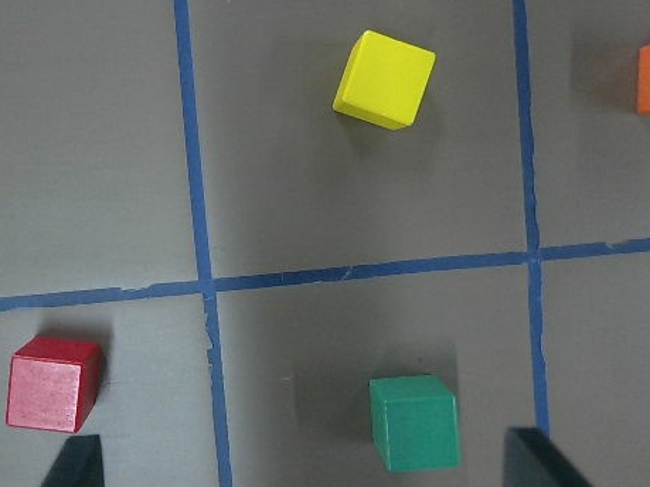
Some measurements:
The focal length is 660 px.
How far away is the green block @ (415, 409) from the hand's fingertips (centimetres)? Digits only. 30.0
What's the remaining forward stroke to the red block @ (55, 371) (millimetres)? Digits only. 260
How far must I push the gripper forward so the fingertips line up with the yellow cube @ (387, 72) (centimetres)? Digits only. 27.9
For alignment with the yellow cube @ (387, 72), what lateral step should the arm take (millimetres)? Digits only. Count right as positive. 76
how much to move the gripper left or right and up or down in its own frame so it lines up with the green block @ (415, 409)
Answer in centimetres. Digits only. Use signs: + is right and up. (9.7, -10.5)
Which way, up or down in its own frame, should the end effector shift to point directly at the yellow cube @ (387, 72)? up
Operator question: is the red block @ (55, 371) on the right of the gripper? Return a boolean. False
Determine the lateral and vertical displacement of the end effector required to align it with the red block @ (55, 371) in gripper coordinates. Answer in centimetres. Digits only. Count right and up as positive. (-13.9, -7.7)
